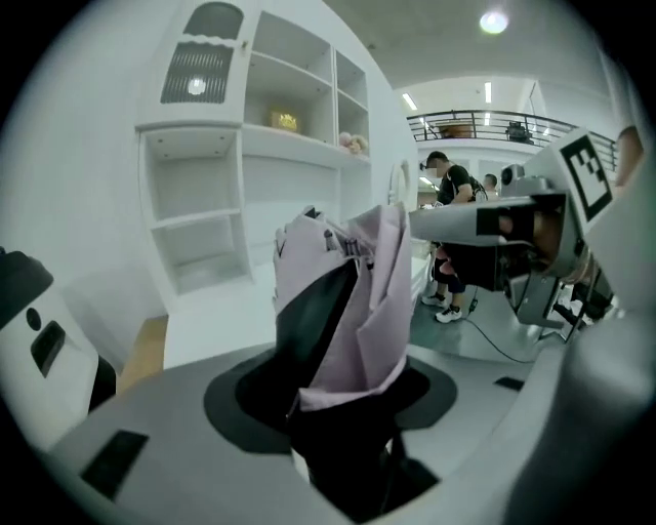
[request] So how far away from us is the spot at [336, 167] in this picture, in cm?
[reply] 87.1
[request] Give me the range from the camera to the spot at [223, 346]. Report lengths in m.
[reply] 0.254
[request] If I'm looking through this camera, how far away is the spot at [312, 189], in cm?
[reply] 82.7
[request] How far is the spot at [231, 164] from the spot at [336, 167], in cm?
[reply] 65.3
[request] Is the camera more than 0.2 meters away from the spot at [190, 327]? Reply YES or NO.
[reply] YES
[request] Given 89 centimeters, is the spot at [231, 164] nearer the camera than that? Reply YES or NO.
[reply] YES
